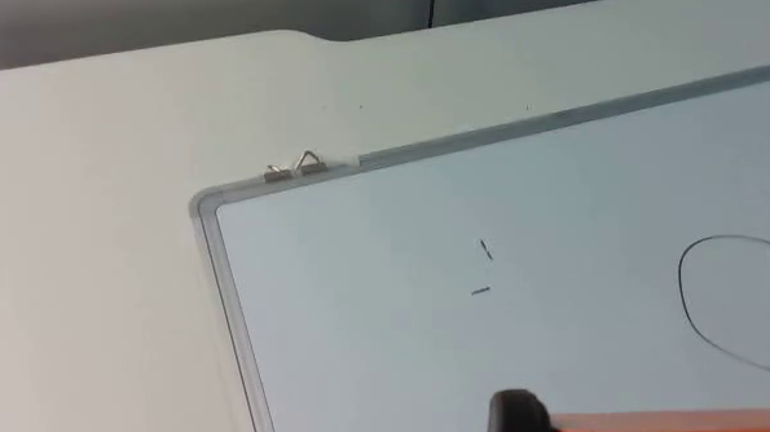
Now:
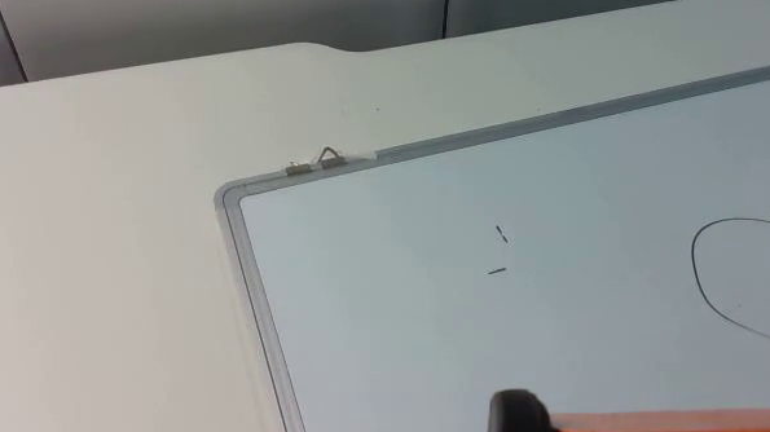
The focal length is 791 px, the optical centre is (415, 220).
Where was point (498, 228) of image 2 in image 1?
[483, 243]
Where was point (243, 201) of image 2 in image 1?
[220, 209]
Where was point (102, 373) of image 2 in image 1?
[73, 398]
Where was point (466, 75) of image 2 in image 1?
[453, 70]
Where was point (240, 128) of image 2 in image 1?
[217, 127]
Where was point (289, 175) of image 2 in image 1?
[267, 181]
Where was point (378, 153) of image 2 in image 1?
[361, 158]
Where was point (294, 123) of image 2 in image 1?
[273, 122]
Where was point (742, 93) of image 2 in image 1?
[735, 95]
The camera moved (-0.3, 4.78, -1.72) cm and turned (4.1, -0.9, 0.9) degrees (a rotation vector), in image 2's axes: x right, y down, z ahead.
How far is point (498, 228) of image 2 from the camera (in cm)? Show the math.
Match in image 1: (483, 243)
Lens distortion: small
With the camera's turn undone = (483, 243) rotated by (-4.1, 0.9, -0.9) degrees = (497, 299)
Parallax in y = 299 - 228 = 71 px
Pixels from centre = 299 - 220 = 79 px
Depth = (focal length * move down - pixels from centre * move ahead) / parallax = (791 * 4.78 - 79 * (-1.72)) / 71 = (3780.98 - (-135.88)) / 71 = 3916.86 / 71 = 55.2 cm
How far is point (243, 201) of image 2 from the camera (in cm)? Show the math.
Match in image 1: (220, 209)
Lens distortion: small
With the camera's turn undone = (220, 209) rotated by (-4.1, 0.9, -0.9) degrees = (233, 269)
Parallax in y = 269 - 201 = 68 px
Pixels from centre = 269 - 220 = 49 px
Depth = (focal length * move down - pixels from centre * move ahead) / parallax = (791 * 4.78 - 49 * (-1.72)) / 68 = (3780.98 - (-84.28)) / 68 = 3865.26 / 68 = 56.8 cm
